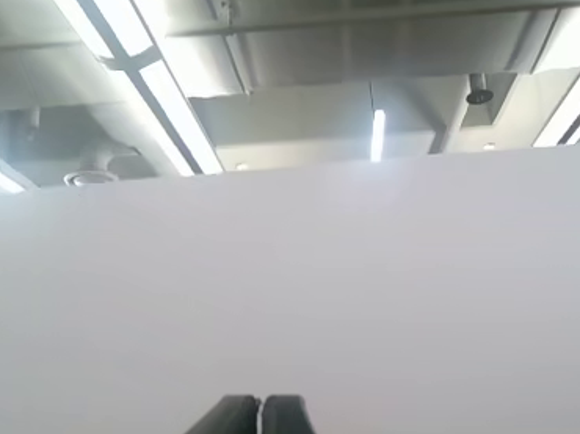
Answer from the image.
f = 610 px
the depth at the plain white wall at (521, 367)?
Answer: 55.5 cm
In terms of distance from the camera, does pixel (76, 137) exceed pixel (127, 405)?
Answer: yes
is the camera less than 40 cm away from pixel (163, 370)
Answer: no
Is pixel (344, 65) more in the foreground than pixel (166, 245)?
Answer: no
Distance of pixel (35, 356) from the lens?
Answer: 60.3 cm
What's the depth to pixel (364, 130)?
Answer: 431.1 cm
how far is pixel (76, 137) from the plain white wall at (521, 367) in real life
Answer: 356.2 cm
